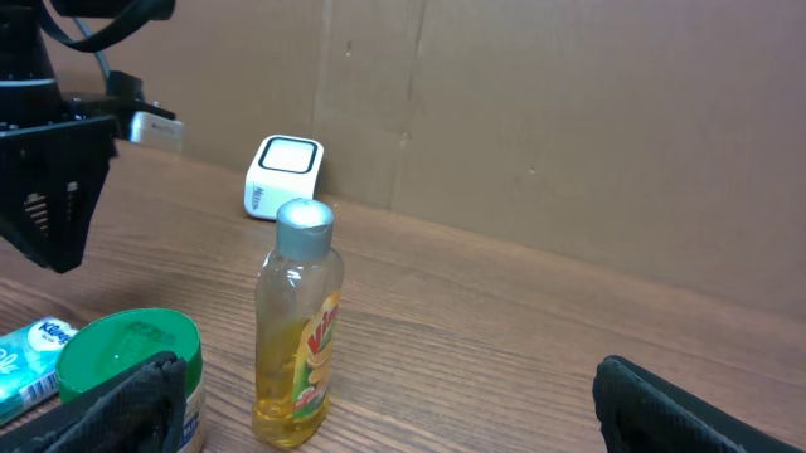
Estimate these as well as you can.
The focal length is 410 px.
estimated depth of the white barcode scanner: 0.56 metres
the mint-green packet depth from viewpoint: 0.28 metres
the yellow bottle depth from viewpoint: 0.22 metres
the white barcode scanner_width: 0.09 metres
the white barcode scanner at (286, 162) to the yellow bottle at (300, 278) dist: 0.37 metres
